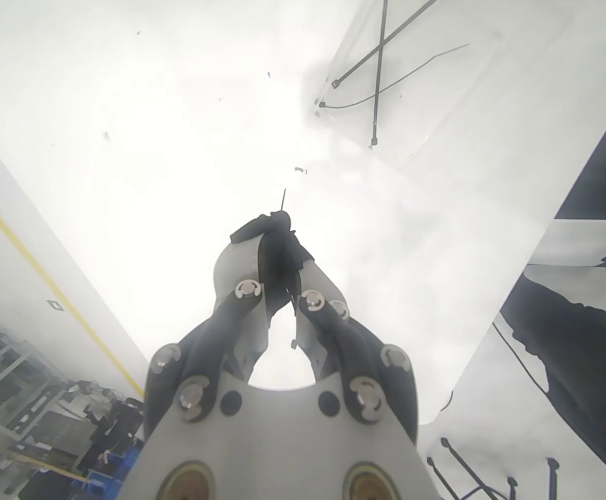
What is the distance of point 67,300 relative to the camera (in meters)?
1.749

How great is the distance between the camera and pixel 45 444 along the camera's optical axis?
252.4cm

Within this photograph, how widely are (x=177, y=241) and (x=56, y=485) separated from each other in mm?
4813

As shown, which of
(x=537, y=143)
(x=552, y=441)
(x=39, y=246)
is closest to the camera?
(x=537, y=143)

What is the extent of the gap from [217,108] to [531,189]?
0.885 ft

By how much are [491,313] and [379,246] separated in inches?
5.83

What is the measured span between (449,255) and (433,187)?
0.076m

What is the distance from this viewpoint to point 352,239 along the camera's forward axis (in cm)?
25.0

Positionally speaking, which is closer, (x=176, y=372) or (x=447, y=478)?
(x=176, y=372)

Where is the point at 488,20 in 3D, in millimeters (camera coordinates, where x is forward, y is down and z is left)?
(146, -141, -113)

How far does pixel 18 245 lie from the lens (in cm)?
146.0

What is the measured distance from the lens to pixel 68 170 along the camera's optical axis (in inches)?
9.92

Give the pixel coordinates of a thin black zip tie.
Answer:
(283, 198)

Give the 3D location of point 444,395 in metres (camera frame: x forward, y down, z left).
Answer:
(0.375, 0.218, -0.211)

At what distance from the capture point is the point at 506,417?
1.567 meters

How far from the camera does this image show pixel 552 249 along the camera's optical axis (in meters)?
0.553

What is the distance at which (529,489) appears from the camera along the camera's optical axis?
2050 mm

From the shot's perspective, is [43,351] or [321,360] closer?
[321,360]
